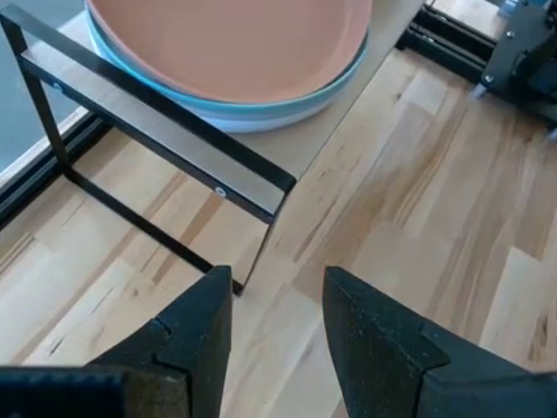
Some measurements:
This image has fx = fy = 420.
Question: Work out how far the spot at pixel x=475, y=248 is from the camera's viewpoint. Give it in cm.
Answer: 45 cm

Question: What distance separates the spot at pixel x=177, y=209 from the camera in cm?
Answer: 40 cm

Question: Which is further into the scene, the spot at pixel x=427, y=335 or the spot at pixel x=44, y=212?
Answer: the spot at pixel x=44, y=212

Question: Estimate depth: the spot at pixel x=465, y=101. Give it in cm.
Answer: 55 cm

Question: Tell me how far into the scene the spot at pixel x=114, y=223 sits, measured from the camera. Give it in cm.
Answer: 38 cm

